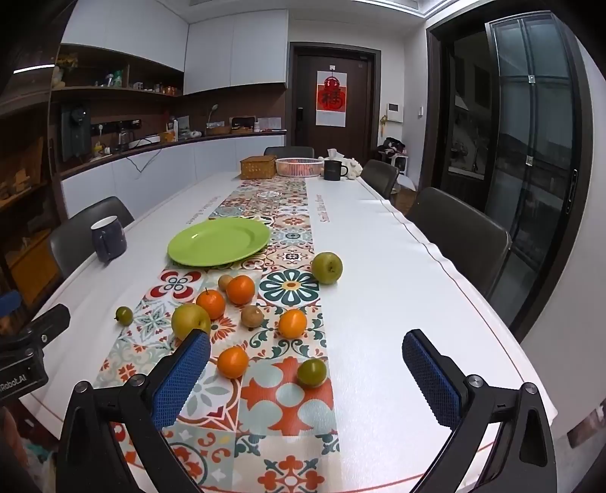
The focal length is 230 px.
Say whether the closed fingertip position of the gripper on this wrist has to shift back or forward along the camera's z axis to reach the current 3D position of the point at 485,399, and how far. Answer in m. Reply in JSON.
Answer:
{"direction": "back", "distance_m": 0.080}

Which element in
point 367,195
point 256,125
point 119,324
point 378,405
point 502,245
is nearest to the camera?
point 378,405

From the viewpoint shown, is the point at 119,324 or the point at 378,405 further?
the point at 119,324

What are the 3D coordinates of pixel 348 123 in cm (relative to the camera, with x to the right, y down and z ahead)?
(47.0, -153.7, 225.6)

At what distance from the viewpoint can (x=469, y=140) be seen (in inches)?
80.33

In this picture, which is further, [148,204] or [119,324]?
[148,204]

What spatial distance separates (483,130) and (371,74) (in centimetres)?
153.4

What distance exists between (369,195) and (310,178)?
0.375 metres

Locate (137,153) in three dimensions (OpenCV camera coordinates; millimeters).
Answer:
(-1076, -688, 1077)

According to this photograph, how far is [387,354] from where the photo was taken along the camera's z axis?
249mm

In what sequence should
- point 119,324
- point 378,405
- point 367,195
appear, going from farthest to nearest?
point 367,195 → point 119,324 → point 378,405

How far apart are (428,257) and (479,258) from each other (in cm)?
11.8

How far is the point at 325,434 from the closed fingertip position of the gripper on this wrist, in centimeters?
12.6

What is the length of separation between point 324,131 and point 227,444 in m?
2.695

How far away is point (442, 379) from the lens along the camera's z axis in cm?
6.7

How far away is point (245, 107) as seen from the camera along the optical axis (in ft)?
6.465

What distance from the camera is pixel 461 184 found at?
1.826 m

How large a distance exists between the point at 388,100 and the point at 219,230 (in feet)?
7.997

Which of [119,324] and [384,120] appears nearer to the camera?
[119,324]

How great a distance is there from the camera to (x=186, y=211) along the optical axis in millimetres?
670

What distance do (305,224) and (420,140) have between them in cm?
187.9

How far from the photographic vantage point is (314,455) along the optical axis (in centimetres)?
14.9

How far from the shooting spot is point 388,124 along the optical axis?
2098mm

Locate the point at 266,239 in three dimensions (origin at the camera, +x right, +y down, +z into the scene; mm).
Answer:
(-77, -41, 447)

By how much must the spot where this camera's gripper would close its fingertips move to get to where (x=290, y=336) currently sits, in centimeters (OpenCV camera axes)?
(-2.0, 4.9, 12.8)

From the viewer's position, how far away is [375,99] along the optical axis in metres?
1.971

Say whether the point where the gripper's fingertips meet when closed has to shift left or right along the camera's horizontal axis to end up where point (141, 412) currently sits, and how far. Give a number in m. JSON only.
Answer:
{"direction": "left", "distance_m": 0.051}
